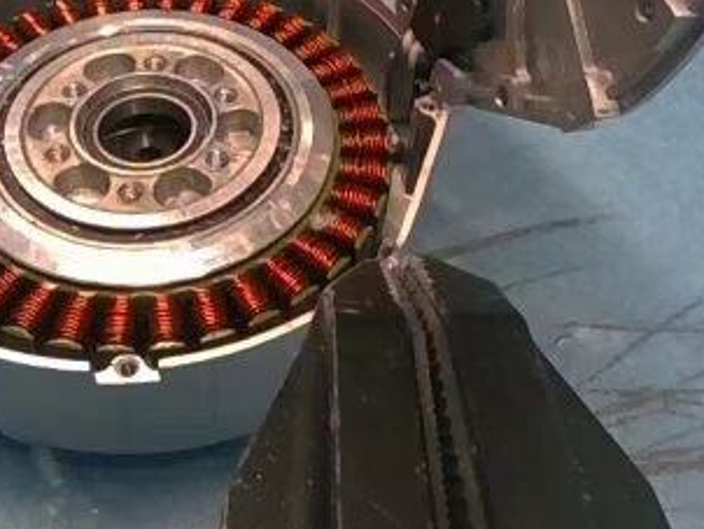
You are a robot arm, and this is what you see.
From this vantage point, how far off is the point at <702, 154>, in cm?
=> 18.6 centimetres
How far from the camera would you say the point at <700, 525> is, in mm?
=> 144 millimetres
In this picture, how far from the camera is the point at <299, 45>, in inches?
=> 6.4 inches
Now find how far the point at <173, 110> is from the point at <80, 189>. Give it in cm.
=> 2.2 centimetres
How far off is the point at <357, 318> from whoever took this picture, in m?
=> 0.083 metres
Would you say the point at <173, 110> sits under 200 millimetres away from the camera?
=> yes
